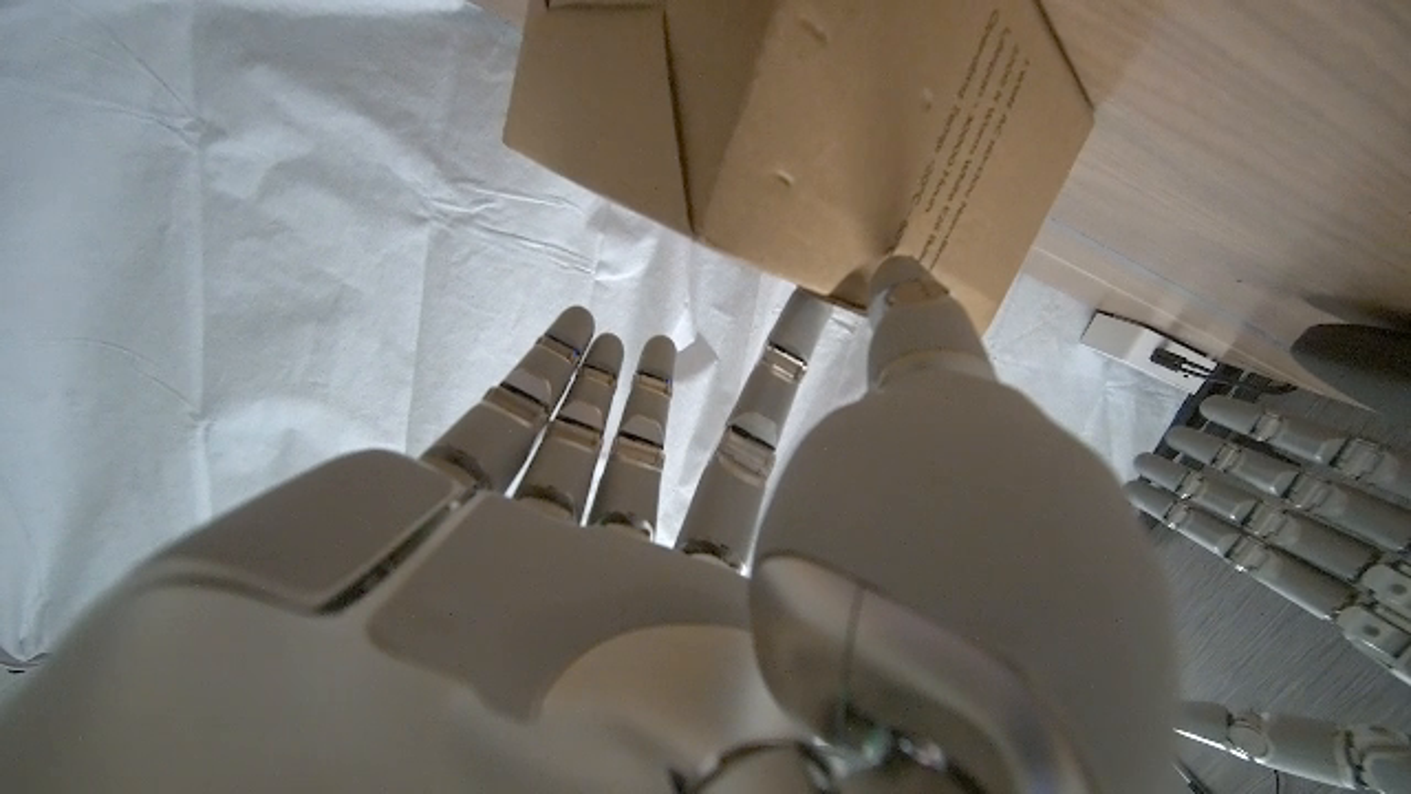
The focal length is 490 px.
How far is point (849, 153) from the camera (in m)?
0.109
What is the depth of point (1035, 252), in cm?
47.1
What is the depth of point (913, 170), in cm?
11.9
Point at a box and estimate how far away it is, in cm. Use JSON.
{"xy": [830, 133], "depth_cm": 10.5}
